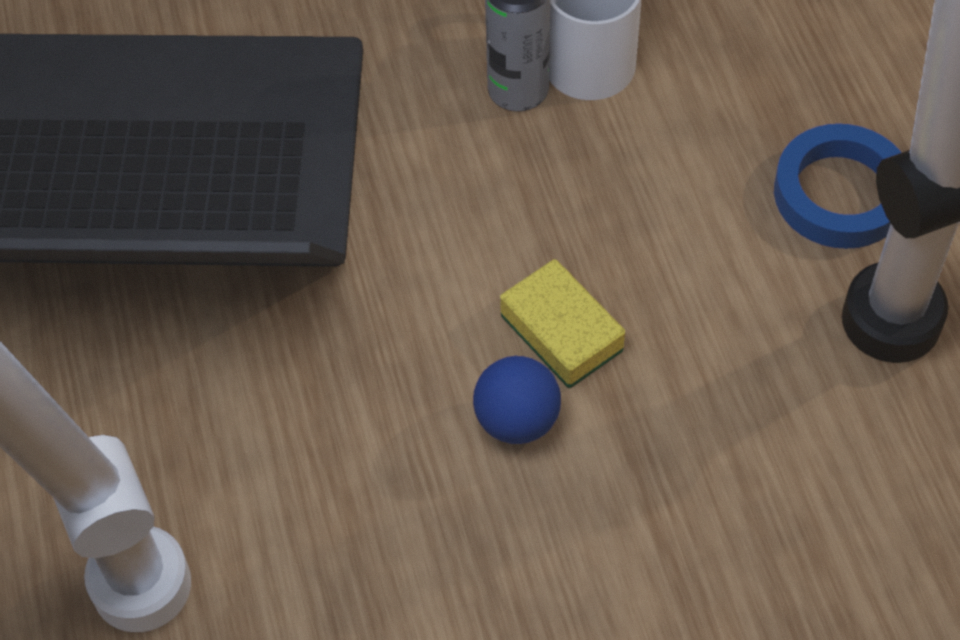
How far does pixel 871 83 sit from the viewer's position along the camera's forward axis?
59.08 inches

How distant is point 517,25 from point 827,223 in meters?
0.296

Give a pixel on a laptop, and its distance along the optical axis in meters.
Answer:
(177, 148), 1.463 meters

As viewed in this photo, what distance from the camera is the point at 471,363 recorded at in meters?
1.362

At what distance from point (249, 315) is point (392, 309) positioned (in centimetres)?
11.5

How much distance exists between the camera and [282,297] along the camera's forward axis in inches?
55.05

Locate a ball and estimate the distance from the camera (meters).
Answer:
(517, 400), 1.272 meters

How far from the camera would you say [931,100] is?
1135mm

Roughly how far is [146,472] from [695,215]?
490 millimetres

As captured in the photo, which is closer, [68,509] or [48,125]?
[68,509]

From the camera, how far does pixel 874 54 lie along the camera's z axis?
1.517 meters

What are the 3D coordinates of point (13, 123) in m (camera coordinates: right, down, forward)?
(-0.399, -0.168, 1.481)

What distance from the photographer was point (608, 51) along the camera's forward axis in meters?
1.446

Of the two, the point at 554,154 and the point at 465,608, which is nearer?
the point at 465,608

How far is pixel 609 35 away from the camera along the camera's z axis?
56.26 inches

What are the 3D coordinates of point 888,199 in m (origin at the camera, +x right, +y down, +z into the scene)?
(0.289, -0.085, 1.223)

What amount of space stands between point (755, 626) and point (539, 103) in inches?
19.58

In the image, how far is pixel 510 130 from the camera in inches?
58.35

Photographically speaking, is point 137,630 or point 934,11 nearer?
point 934,11
